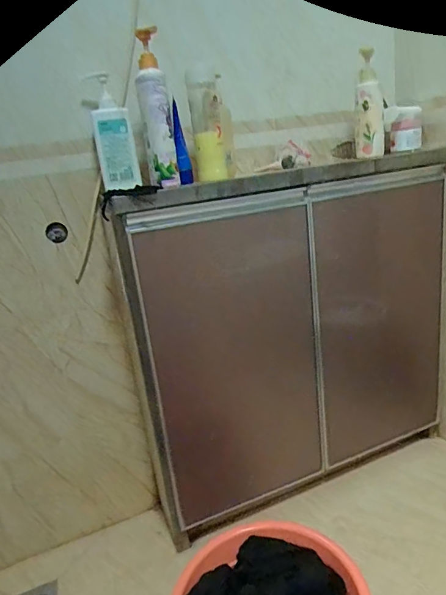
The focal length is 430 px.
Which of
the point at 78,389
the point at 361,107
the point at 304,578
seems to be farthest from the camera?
the point at 78,389

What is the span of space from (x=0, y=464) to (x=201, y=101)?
0.938 m

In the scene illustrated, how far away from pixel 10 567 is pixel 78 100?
106.7cm

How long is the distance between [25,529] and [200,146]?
1.022 m

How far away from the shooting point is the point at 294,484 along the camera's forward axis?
1.091 metres

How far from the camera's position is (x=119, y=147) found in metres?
0.799

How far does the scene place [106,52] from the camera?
2.591 feet

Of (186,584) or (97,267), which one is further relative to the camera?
(97,267)

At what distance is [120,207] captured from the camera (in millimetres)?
748

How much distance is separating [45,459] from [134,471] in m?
0.226

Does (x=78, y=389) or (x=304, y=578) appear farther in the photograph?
(x=78, y=389)

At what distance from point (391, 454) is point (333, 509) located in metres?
0.271

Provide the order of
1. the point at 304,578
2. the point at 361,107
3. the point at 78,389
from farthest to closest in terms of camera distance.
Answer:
1. the point at 78,389
2. the point at 361,107
3. the point at 304,578

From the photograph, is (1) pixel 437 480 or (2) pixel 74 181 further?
(1) pixel 437 480

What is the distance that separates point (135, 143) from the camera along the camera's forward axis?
0.829 m

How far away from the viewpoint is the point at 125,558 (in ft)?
3.449

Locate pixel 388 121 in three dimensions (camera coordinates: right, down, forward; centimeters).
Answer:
(36.8, -39.1, 96.3)

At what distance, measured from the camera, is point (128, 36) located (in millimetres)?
782

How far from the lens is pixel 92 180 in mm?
873

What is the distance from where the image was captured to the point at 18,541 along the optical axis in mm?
1091

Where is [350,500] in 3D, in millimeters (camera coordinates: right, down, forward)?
(310, 491, 1047)

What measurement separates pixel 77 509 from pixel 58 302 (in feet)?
1.947

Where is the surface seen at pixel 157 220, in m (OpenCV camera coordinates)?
(-0.118, -0.139, 0.777)
